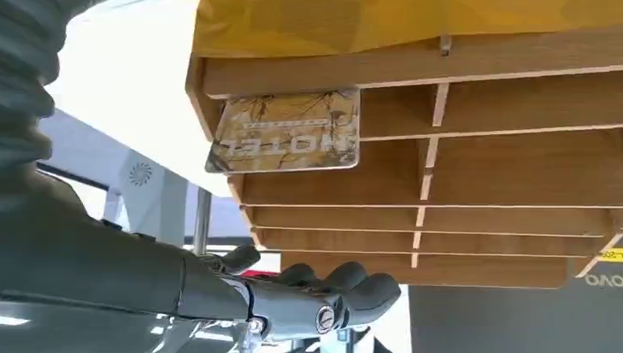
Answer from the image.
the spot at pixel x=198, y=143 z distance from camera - 16 in.
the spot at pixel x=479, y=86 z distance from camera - 7 in.
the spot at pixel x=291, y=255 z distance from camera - 11 in.
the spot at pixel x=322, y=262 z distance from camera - 10 in.
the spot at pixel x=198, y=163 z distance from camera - 19 in.
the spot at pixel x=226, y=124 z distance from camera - 6 in.
